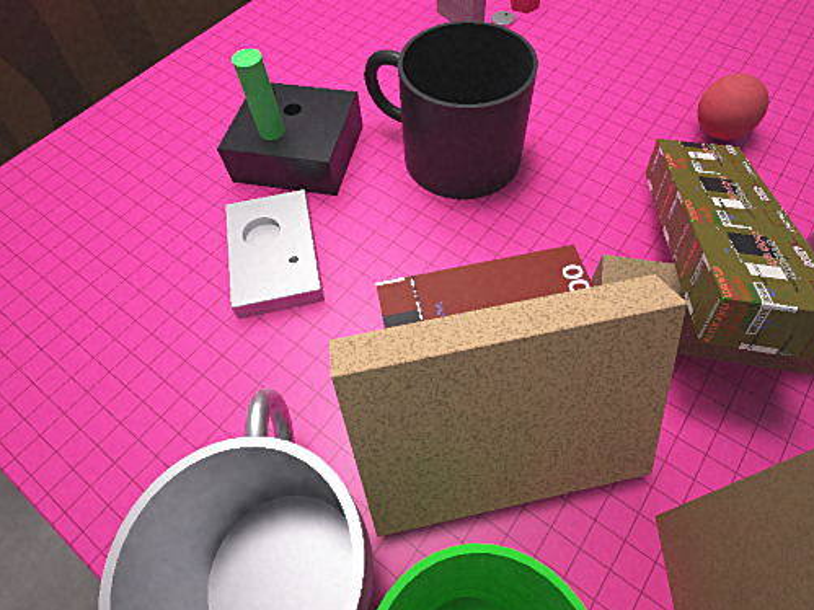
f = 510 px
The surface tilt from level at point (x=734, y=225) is 20°.
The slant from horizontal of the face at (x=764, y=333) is 70°.
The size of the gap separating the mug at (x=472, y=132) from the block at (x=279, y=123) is 0.008 m.
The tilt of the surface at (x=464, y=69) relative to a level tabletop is 90°.
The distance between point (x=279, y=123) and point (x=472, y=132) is 0.139 m.
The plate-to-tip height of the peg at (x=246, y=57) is 0.058 m.
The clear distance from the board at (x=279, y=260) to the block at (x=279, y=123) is 0.010 m.
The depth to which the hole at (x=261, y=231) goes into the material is 0.008 m.
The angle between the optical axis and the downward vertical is 31°.
